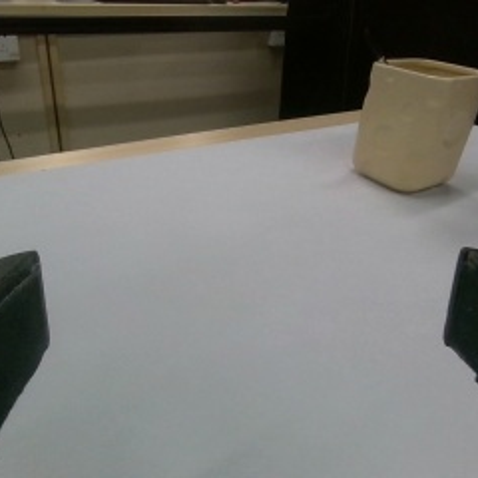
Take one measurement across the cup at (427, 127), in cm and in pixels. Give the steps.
Physical size ≈ 9.4 cm
Edges: (363, 111), (466, 137)
Size in the image = √((466 - 363)² + (137 - 111)²) = 106 px
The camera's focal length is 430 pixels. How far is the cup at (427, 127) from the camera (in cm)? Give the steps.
Distance from the camera = focal length × physical size / size in the image = 430 × 9.4 / 106 = 38.1 cm
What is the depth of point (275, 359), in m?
0.228
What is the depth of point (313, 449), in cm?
18.6
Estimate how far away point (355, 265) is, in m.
0.305
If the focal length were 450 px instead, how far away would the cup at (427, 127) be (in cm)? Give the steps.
Distance from the camera = focal length × physical size / size in the image = 450 × 9.4 / 106 = 39.9 cm
